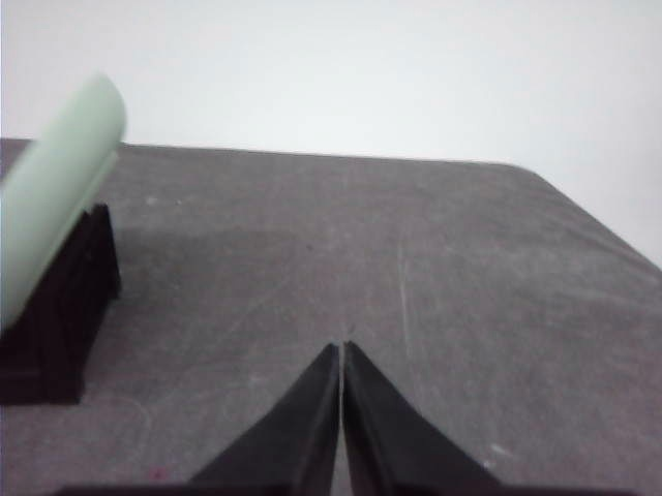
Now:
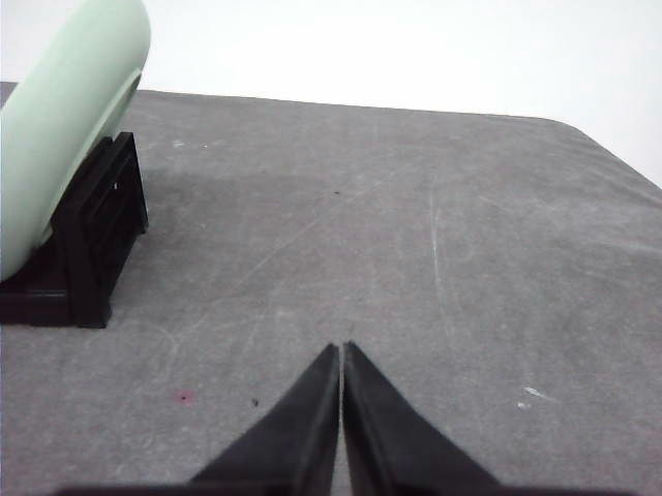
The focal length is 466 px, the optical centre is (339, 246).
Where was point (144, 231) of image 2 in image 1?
[117, 297]
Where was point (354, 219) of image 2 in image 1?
[325, 275]
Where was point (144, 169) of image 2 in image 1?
[118, 230]
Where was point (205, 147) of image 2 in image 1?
[178, 203]
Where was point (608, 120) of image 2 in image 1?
[565, 164]
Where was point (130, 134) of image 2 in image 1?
[105, 206]
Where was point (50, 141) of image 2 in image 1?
[27, 236]
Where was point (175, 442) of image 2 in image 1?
out of view
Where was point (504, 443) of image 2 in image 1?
out of view
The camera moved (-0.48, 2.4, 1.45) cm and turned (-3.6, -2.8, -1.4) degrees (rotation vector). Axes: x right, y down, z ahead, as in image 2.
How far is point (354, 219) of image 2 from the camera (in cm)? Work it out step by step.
Match in image 1: (325, 275)
Lens distortion: small
Corrected for the turn = (325, 275) rotated by (3.6, 2.8, 1.4) degrees = (347, 246)
Shift in y = 246 - 219 = 27 px
Pixels from centre = 246 - 246 = 0 px
Depth = (focal length · move down - pixels from centre · move ahead) / shift = (466 · 2.4 - 0 · 1.45) / 27 = (1118.4 - 0) / 27 = 1118.4 / 27 = 41.4 cm
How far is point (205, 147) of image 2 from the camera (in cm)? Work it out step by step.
Match in image 1: (178, 203)
Lens distortion: small
Corrected for the turn = (178, 203) rotated by (3.6, 2.8, 1.4) degrees = (203, 171)
Shift in y = 171 - 147 = 24 px
Pixels from centre = 171 - 246 = -75 px
Depth = (focal length · move down - pixels from centre · move ahead) / shift = (466 · 2.4 - (-75) · 1.45) / 24 = (1118.4 - (-108.75)) / 24 = 1227.15 / 24 = 51.1 cm
